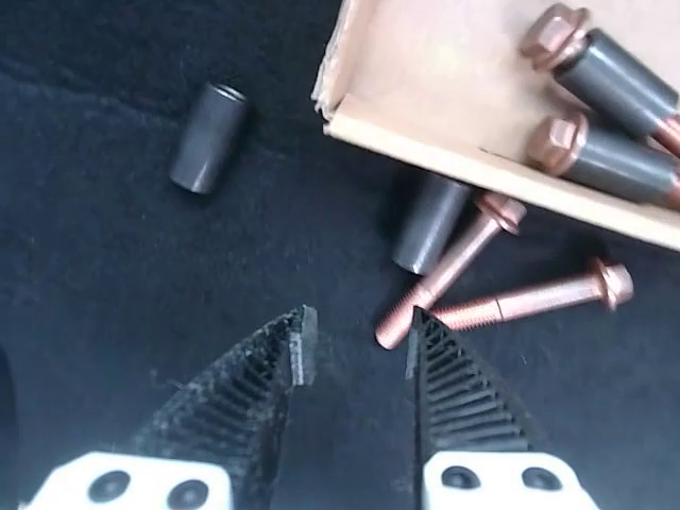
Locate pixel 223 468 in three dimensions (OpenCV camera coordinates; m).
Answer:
(-0.019, 0.038, 0.083)

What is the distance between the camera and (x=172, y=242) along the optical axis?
207 mm

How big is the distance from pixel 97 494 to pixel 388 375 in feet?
0.519

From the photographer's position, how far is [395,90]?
0.179m

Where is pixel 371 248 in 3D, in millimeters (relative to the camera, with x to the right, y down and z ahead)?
(15, 0, 202)

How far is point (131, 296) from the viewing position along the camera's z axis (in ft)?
0.708

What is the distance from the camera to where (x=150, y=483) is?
0.075 meters

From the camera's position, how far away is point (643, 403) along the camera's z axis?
211 millimetres

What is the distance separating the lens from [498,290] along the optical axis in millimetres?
202

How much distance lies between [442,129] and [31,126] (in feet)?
0.538

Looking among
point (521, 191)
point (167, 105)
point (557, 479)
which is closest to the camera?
point (557, 479)

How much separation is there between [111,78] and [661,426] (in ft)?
0.901

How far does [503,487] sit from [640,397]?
17.3 cm

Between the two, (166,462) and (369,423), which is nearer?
(166,462)

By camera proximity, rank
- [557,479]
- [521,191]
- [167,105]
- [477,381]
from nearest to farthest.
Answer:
[557,479]
[477,381]
[521,191]
[167,105]

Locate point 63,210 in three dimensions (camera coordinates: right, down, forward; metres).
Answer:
(-0.115, -0.016, 0.206)

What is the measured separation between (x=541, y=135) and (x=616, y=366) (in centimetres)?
10.8

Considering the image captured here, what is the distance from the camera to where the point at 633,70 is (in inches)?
6.14

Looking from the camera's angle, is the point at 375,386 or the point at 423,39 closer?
the point at 423,39

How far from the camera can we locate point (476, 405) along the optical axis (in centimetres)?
9.6

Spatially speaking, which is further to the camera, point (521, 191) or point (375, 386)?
point (375, 386)

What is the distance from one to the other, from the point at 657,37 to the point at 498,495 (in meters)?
0.166

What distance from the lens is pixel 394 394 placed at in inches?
8.73
